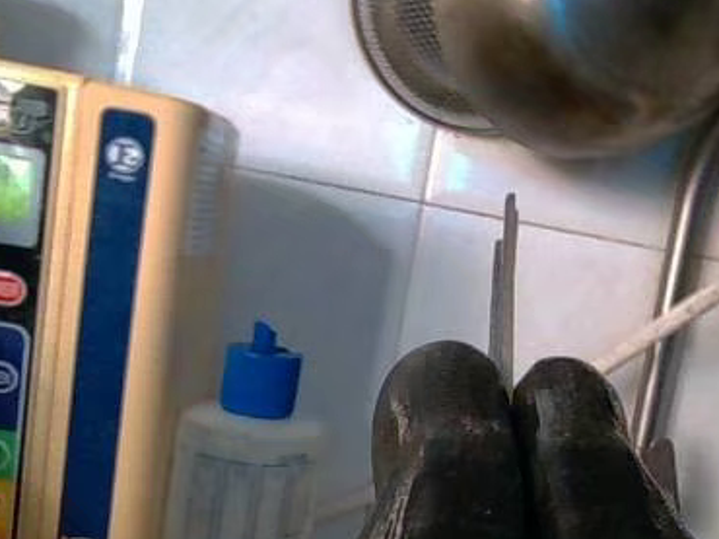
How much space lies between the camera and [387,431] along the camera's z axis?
0.277 feet

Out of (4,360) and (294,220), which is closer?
(4,360)

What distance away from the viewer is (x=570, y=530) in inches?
2.51

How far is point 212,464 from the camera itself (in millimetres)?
302

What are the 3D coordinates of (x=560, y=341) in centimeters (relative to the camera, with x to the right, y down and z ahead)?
(13.1, 4.7, 49.9)

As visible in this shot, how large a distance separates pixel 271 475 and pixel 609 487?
25.0 cm

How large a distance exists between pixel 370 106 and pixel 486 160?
81 millimetres

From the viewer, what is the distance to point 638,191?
50.7 centimetres

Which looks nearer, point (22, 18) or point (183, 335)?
point (183, 335)

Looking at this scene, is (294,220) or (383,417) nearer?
(383,417)

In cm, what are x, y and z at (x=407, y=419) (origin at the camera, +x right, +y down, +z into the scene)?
(0.5, 1.6, 8.1)

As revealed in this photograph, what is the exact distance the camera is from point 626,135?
1.368ft

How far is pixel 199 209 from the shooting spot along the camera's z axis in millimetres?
324

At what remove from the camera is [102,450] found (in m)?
0.305

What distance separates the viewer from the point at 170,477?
31.2 cm

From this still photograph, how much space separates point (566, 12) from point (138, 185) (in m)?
0.224

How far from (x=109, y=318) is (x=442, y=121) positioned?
27.0 centimetres
